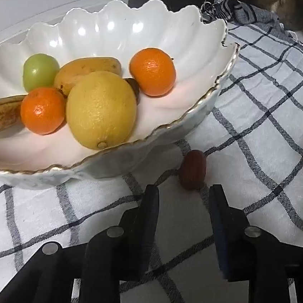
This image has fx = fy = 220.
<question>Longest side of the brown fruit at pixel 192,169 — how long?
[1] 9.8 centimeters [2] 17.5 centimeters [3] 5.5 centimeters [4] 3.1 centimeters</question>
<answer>[4]</answer>
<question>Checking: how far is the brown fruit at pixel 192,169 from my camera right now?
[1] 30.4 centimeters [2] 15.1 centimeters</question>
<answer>[2]</answer>
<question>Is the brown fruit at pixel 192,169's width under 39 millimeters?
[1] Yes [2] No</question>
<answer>[1]</answer>
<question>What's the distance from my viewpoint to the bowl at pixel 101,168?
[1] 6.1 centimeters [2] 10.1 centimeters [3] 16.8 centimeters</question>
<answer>[2]</answer>
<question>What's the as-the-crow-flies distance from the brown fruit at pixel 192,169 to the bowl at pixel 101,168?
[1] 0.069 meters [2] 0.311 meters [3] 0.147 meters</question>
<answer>[1]</answer>
